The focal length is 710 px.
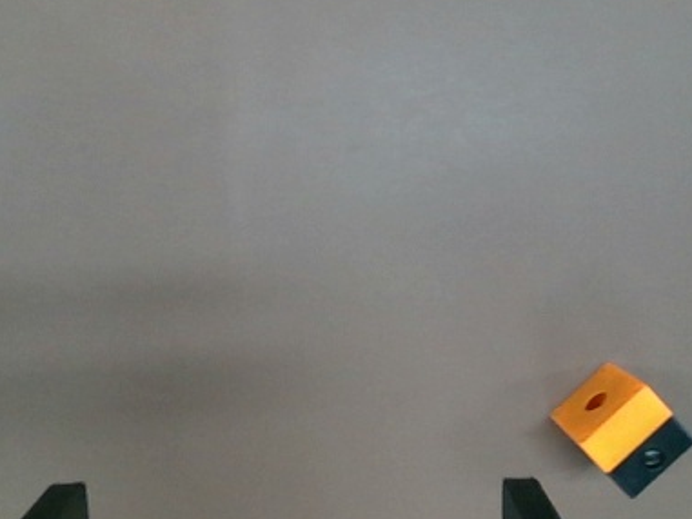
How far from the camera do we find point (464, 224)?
0.61m

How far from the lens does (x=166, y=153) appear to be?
0.59m

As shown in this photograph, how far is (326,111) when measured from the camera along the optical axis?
0.59m

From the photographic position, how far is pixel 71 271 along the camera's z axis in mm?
595

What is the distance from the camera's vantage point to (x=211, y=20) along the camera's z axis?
576mm

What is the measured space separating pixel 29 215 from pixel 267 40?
0.814ft

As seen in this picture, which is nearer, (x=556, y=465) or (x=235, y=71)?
(x=235, y=71)

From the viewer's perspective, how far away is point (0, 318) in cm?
59.7

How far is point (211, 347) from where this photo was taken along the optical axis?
0.61 metres

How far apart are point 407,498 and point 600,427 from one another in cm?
18.2

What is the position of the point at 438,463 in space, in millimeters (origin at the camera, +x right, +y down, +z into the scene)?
(82, 182, 632)

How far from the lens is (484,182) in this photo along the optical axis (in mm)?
603

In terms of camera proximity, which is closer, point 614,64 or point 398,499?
point 614,64

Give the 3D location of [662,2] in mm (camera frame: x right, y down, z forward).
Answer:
(270, -220, 591)

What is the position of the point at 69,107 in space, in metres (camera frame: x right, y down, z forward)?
(-0.230, -0.127, 0.579)

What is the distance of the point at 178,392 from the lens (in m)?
0.61

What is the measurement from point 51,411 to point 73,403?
0.02 metres

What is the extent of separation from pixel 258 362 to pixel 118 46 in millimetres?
291

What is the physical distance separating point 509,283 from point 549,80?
17.8 centimetres

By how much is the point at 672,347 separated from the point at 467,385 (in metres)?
0.19
